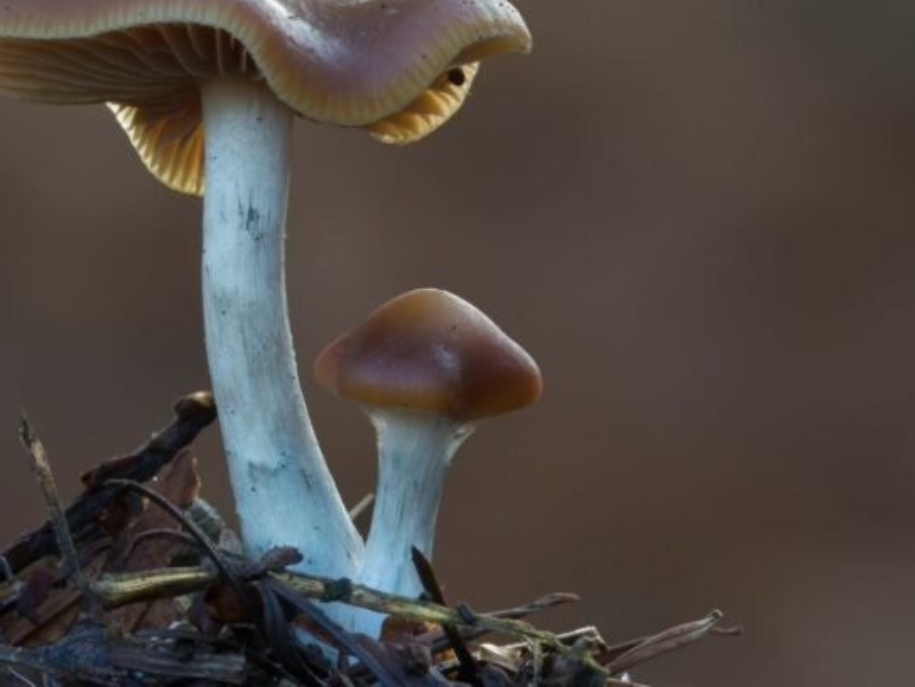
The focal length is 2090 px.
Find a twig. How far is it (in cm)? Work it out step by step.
Location: (309, 589)
Opposite edges: (102, 574), (556, 637)
Apparent size = sqrt((556 - 102)^2 + (637 - 574)^2) = 458 px
Real size: about 2.9 cm
Distance = focal length * real size / apparent size = 2090 * 2.9 / 458 = 13.2 cm
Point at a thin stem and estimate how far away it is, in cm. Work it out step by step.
Location: (262, 333)
Opposite edges: (223, 81), (306, 567)
Apparent size = sqrt((306 - 223)^2 + (567 - 81)^2) = 493 px
Real size: about 3.8 cm
Distance = focal length * real size / apparent size = 2090 * 3.8 / 493 = 16.1 cm
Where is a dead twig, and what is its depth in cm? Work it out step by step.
Location: (120, 470)
Opposite edges: (10, 564), (213, 402)
Apparent size = sqrt((213 - 10)^2 + (564 - 402)^2) = 260 px
Real size: about 1.9 cm
Distance = focal length * real size / apparent size = 2090 * 1.9 / 260 = 15.3 cm
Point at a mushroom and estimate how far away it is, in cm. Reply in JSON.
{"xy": [232, 154], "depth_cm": 16.0}
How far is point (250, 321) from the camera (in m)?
0.161
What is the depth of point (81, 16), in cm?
14.2
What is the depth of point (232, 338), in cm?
16.0
